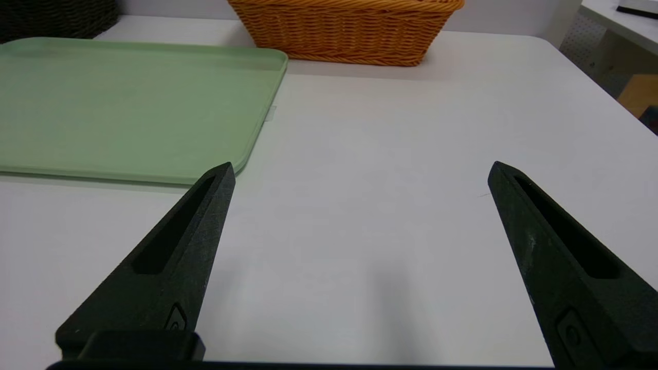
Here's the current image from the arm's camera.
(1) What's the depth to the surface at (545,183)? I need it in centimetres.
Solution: About 27.9cm
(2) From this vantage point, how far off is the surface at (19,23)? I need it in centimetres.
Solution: About 44.5cm
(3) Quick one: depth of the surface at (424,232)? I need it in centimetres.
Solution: About 23.7cm
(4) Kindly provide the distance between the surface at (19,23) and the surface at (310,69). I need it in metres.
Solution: About 0.398m
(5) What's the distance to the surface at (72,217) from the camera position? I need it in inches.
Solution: About 9.4in
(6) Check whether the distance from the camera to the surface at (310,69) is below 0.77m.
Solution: Yes
